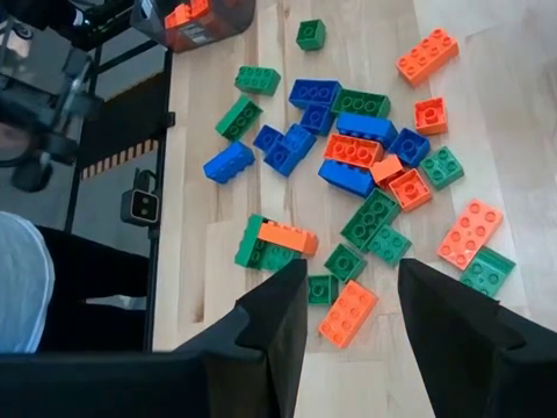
> Is pulling the orange block near <349, 311> to the left in the photo a way to move it away from the green block near <442, 170>?
Yes.
> If y counts upward from the bottom of the image, does max(y of the orange block near <349, 311>, y of the blue block near <345, 175>) equal the y of the orange block near <349, 311>?
No.
> Suppose a tracker confused the two and placed the green block near <442, 170> at the blue block near <345, 175>'s location. In the image, is its error toward the right or left?
Left.
